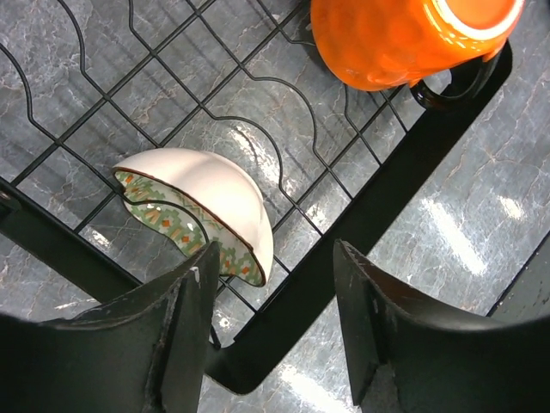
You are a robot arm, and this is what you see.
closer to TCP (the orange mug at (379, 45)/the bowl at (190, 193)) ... the bowl
